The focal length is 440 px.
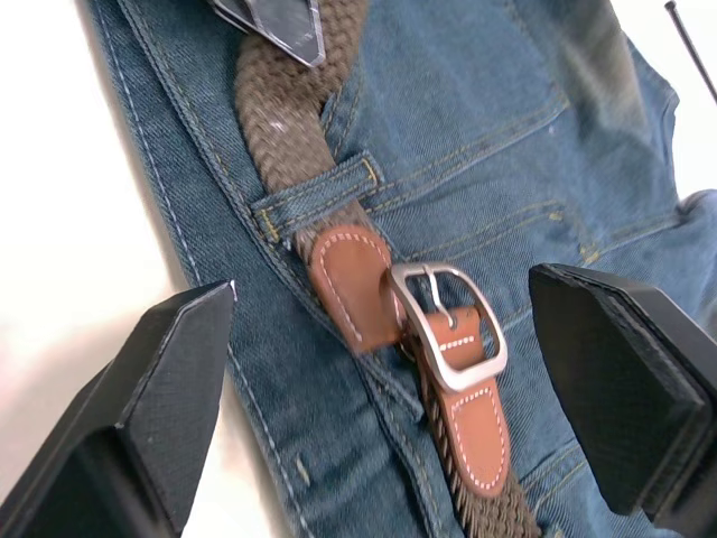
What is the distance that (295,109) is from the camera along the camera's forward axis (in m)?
0.148

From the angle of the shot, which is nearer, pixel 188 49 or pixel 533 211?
pixel 188 49

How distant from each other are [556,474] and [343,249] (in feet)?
0.392

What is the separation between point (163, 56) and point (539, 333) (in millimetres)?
131

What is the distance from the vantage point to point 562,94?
0.273 meters

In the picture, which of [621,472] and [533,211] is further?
[533,211]

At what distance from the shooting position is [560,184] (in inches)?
9.28

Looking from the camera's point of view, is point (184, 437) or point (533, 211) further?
point (533, 211)

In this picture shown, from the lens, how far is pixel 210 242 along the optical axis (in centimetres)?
12.6

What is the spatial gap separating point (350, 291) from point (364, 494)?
57mm

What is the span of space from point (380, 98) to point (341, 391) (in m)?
0.118

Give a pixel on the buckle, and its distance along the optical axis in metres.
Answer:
(448, 326), 0.137 metres

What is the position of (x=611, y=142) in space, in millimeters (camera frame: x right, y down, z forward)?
(171, -80, 288)

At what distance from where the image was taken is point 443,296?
153mm

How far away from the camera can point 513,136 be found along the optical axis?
229 millimetres

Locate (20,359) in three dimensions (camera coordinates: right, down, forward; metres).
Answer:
(-0.077, 0.022, 0.100)

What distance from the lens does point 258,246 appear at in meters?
0.132

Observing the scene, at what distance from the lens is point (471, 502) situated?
0.423 ft
